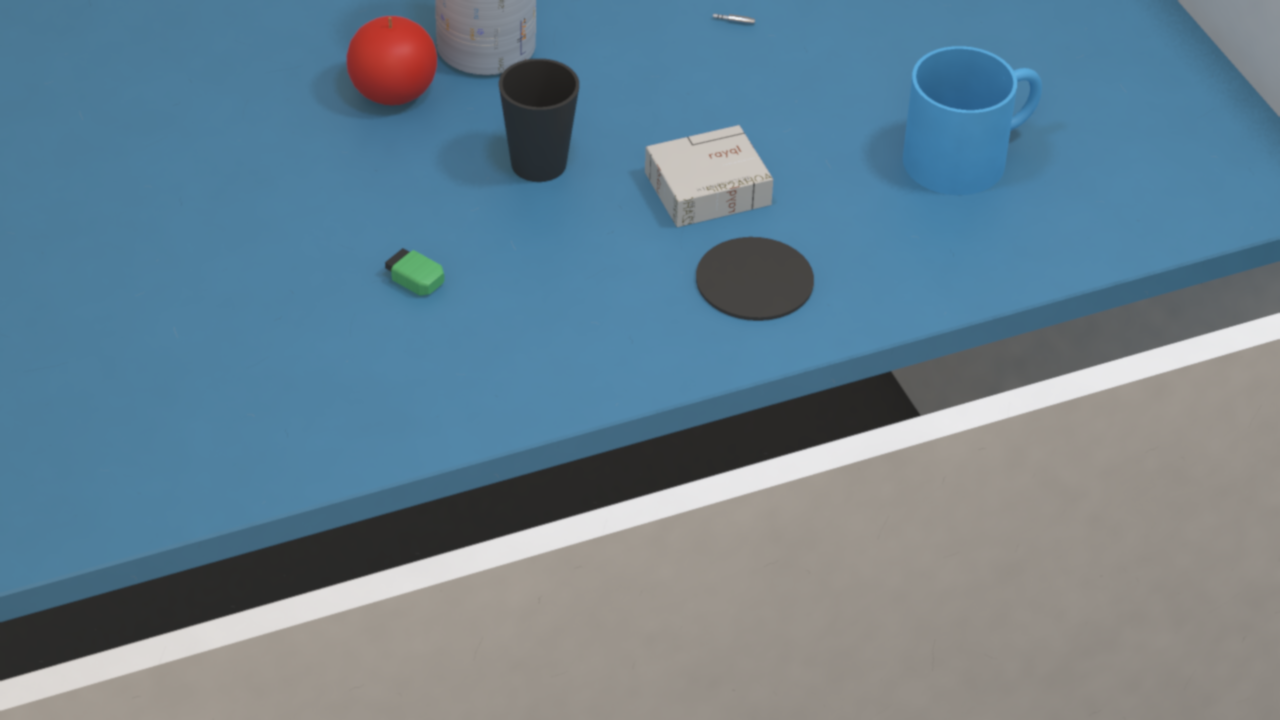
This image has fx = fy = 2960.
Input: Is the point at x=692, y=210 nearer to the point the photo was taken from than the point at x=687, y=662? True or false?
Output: false
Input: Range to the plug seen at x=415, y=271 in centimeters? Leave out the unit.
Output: 231
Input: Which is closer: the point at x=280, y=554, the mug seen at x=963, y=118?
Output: mug seen at x=963, y=118
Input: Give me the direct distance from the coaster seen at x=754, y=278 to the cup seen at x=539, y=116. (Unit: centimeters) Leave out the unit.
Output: 22
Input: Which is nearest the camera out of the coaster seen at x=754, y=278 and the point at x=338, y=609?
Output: point at x=338, y=609
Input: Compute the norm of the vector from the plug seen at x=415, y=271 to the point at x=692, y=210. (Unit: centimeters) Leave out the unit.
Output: 23
